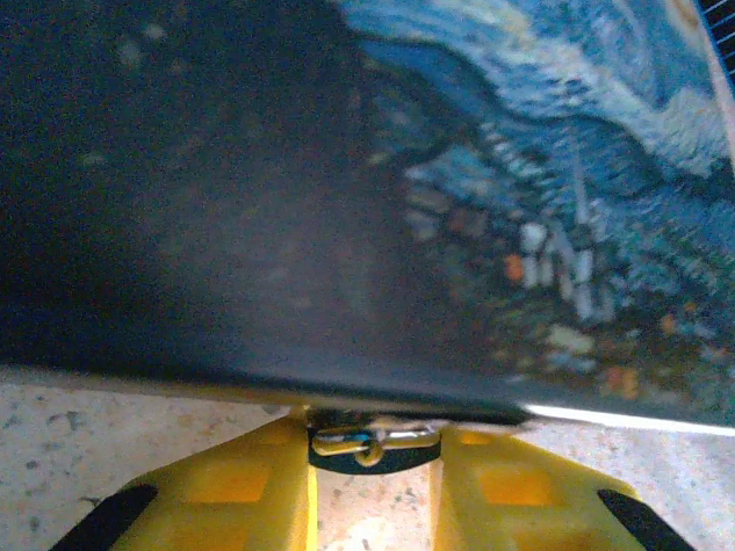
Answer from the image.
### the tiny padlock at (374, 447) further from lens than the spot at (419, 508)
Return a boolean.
false

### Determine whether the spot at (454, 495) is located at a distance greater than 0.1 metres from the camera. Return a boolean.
false

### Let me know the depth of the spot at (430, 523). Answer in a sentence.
The distance between the lens and the spot at (430, 523) is 0.124 metres.

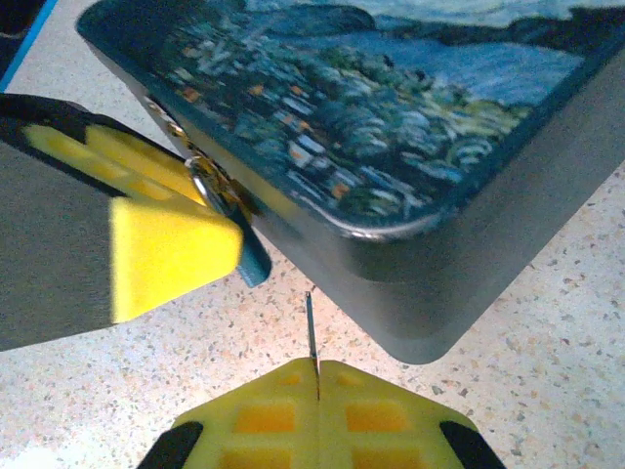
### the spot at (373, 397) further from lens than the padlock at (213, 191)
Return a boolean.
false

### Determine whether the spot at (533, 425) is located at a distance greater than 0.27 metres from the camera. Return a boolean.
false

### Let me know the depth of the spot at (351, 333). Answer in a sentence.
The distance between the lens and the spot at (351, 333) is 0.173 metres.

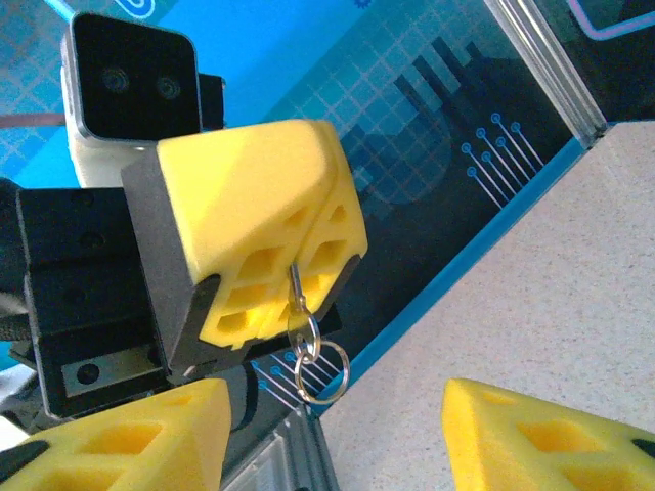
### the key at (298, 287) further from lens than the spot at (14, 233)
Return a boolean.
false

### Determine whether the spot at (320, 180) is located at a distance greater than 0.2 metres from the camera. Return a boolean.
false

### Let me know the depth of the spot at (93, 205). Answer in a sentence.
The distance between the lens and the spot at (93, 205) is 0.128 metres.

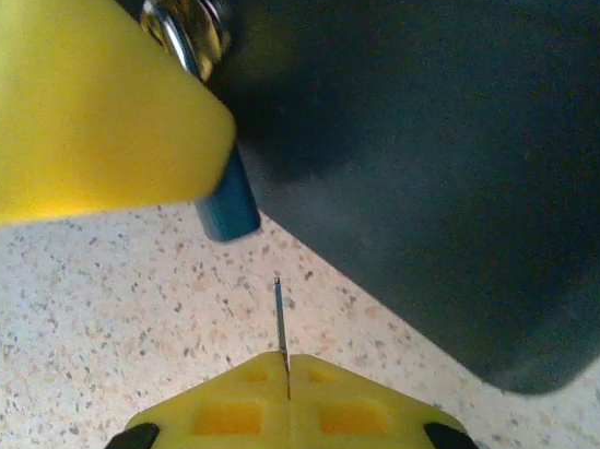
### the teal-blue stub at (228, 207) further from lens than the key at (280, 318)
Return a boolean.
false

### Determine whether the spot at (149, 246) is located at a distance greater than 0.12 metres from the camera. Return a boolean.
true

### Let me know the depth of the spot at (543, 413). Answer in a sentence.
The distance between the lens and the spot at (543, 413) is 0.116 metres.

